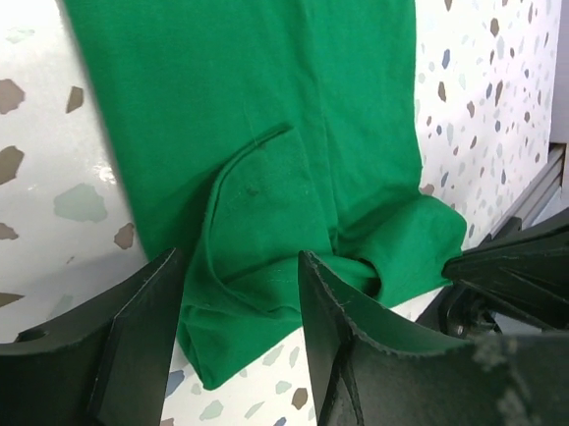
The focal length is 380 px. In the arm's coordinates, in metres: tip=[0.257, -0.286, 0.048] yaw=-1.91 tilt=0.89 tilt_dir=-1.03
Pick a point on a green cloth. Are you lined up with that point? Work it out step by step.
Green cloth: pixel (253, 75)
Going straight down, the gripper lands at: (203, 239)
Error right in the image: about 0.034 m
Error up in the image: about 0.073 m
Image right, in the arm's axes = (cos(yaw), sin(yaw)) = (cos(-1.91), sin(-1.91)) = (-0.333, -0.943)
Image up, in the arm's axes = (-sin(yaw), cos(yaw)) = (0.943, -0.333)
Move = error right * image right + error up * image up = 0.034 * (-0.333, -0.943) + 0.073 * (0.943, -0.333) = (0.058, -0.056) m
Target = tip + move = (0.257, -0.286) + (0.058, -0.056) = (0.315, -0.342) m
Length of the move = sqrt(0.058^2 + (-0.056)^2) = 0.081 m
Lined up (within 0.02 m)? 0.081 >= 0.02, so no
